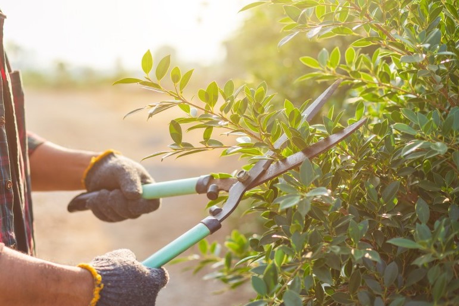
<question>Can you tell me which is farther away, the hedge shears @ x=230, y=184 or the yellow glove cuff @ x=94, y=162?</question>
<answer>The yellow glove cuff.</answer>
<question>The teal shear handle @ x=159, y=190 — how long is it?</question>
<answer>0.26 m.</answer>
<question>depth from camera for the gray knit glove @ x=127, y=280</question>
<answer>1.08 m.</answer>
<question>What does the hedge shears @ x=230, y=184 measure lengthwise?</question>
<answer>0.46 m.</answer>
<question>distance the teal shear handle @ x=159, y=190 and the gray knit glove @ x=127, y=280</question>
<answer>0.26 m.</answer>
